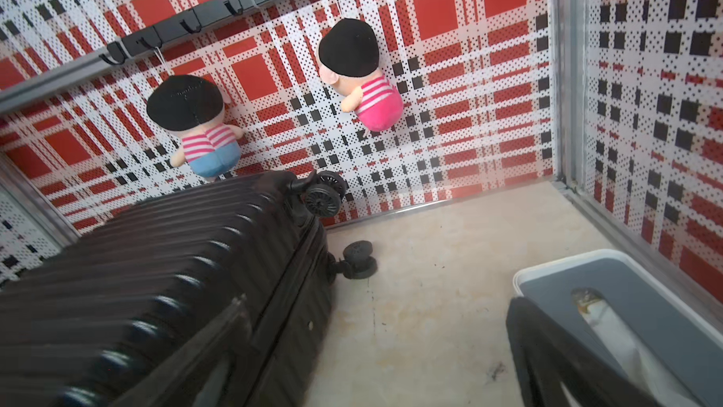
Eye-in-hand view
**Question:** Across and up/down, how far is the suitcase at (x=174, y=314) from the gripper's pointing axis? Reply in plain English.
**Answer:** Go 16.1 cm to the left and 10.4 cm down.

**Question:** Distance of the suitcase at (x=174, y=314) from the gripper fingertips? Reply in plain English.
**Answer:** The gap is 20.8 cm.

